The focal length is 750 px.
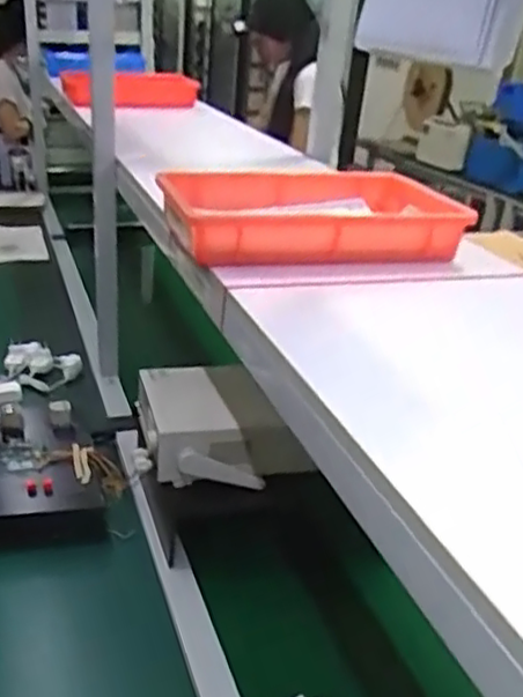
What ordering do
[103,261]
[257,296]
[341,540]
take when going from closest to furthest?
[257,296] → [341,540] → [103,261]

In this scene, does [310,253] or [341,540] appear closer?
[310,253]

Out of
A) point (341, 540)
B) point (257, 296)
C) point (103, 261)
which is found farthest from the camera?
point (103, 261)

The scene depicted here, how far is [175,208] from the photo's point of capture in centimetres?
107.4

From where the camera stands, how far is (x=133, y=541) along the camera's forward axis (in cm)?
112.0

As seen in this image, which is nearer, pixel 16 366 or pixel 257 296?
pixel 257 296

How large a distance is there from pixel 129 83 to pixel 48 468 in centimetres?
156.5

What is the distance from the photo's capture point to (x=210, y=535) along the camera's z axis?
1.112m

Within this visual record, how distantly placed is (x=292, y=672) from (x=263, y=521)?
24.7 cm

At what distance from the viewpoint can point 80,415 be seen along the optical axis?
1.356m

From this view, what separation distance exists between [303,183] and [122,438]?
578 millimetres

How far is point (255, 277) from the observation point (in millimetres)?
908

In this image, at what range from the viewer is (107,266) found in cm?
161.1

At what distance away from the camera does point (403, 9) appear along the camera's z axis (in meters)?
0.841

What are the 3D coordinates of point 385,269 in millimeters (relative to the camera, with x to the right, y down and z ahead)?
(147, -88, 955)

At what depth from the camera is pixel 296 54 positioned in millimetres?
2745

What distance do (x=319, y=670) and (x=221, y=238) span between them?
0.666 metres

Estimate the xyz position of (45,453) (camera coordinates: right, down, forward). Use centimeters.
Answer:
(-36.2, 17.6, 121.4)

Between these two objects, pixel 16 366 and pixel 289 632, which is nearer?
pixel 289 632

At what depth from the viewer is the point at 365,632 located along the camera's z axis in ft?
3.596

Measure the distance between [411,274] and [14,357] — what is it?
38.69 inches

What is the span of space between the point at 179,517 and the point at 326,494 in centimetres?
22.5

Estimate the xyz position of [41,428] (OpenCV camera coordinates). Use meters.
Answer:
(-0.398, 0.144, 1.314)
